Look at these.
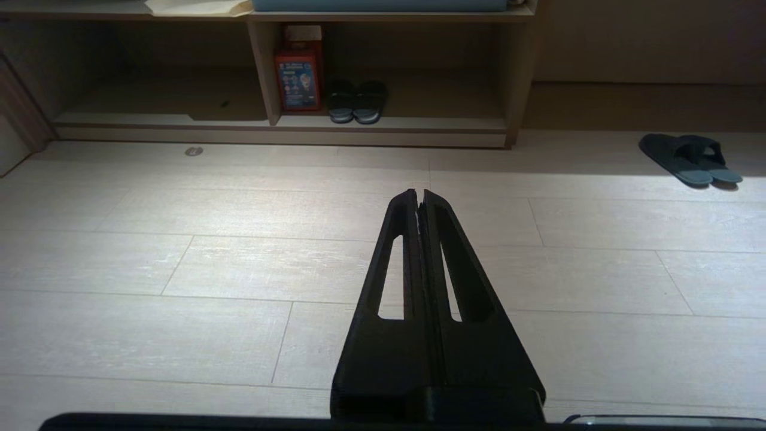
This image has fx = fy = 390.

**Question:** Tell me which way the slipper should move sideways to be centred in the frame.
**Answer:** Left.

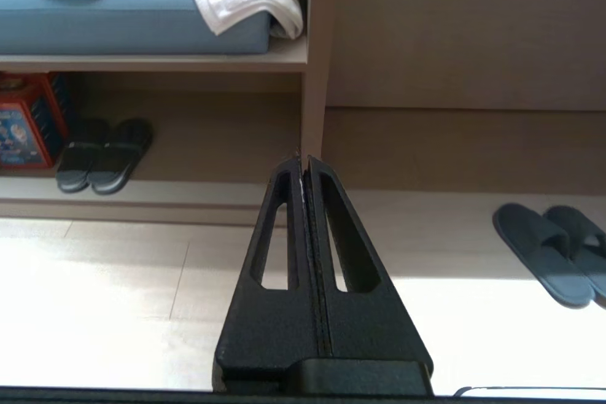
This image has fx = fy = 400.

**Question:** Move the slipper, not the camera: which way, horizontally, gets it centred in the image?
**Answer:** Left.

